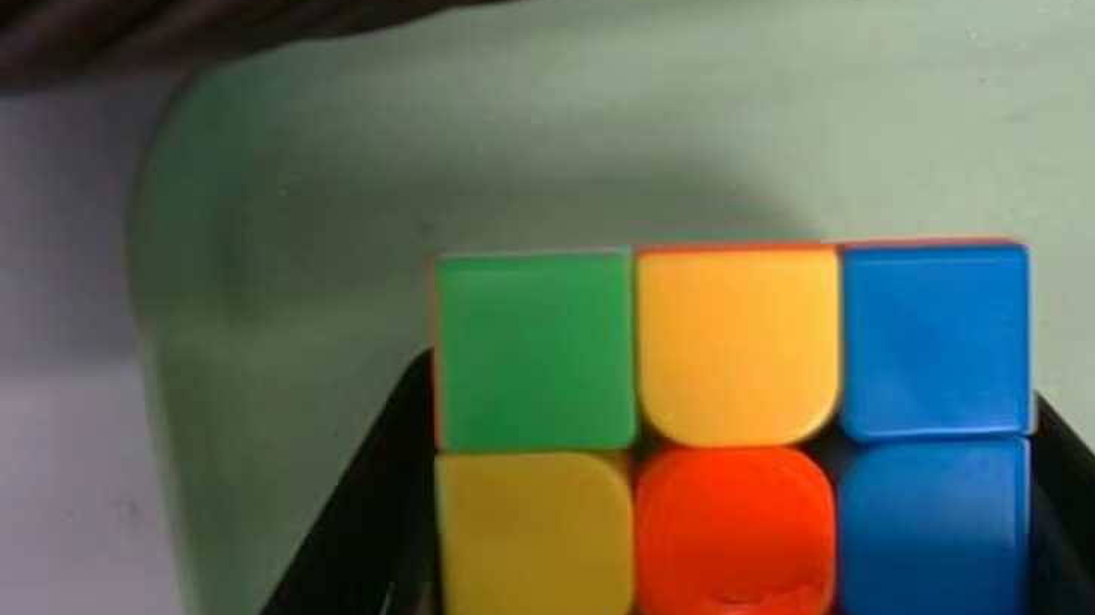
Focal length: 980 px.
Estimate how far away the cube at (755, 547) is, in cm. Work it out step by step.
Physical size: about 1.8 cm
Endpoints: (635, 547), (836, 547)
Size in the image = 836 - 635 = 201 px
Distance from the camera = focal length * physical size / size in the image = 980 * 1.8 / 201 = 8.8 cm
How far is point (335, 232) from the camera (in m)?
0.146
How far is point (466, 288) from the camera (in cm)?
8.6
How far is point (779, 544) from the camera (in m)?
0.088
